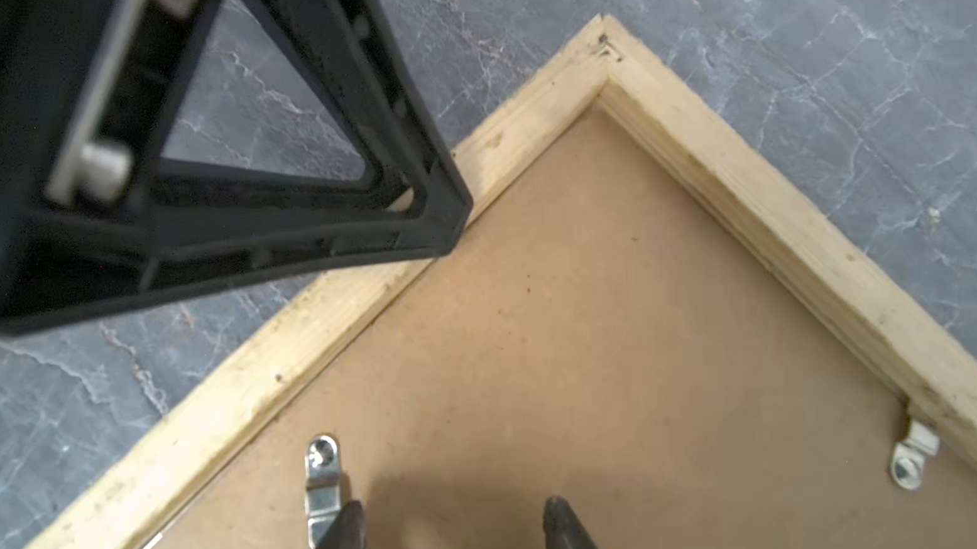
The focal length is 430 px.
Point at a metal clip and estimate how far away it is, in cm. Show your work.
Pixel: (916, 448)
Edges: (898, 484), (928, 426)
Size in pixels = sqrt((928 - 898)^2 + (484 - 426)^2) = 65 px
True size: about 1.6 cm
Depth = focal length * true size / size in pixels = 430 * 1.6 / 65 = 10.6 cm
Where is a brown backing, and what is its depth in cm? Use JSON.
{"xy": [598, 361], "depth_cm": 11.1}
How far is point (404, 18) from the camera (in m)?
0.14
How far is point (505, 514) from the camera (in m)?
0.10
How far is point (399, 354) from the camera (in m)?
0.11
